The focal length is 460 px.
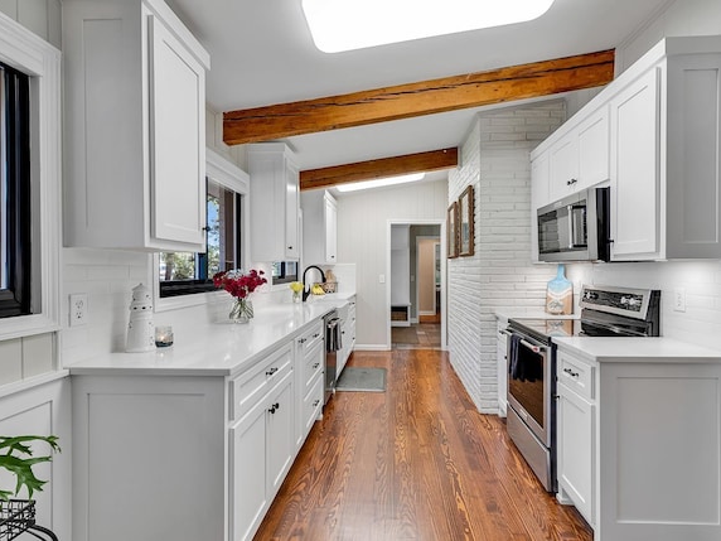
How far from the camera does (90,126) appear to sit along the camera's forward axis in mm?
1720

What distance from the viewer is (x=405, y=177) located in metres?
5.99

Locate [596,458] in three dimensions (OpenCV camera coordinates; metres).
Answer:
(1.04, 0.83, 1.99)

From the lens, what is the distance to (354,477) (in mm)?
2708

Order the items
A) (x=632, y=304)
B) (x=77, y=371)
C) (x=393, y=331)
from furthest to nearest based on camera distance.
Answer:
(x=393, y=331) → (x=632, y=304) → (x=77, y=371)

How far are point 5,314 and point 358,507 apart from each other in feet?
5.84

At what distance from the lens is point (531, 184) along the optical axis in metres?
3.80

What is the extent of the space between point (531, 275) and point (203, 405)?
2.96 m

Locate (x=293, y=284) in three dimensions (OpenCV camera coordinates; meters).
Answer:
(-0.69, 0.14, 4.72)

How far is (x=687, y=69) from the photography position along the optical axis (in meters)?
1.96

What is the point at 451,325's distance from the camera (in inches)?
227

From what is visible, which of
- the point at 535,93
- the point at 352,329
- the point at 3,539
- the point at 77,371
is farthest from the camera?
the point at 352,329

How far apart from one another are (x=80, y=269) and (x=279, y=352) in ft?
3.28

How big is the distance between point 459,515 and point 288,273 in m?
3.54

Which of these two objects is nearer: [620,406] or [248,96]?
[620,406]

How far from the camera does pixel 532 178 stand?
3751 mm

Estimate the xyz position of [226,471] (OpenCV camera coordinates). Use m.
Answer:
(-0.49, 0.74, 1.72)

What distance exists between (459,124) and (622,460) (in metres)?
3.10

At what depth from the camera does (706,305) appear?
209 cm

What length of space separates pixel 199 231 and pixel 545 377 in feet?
6.44

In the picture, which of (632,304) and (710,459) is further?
(632,304)

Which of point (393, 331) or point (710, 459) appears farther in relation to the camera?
point (393, 331)

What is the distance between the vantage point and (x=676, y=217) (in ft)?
6.48
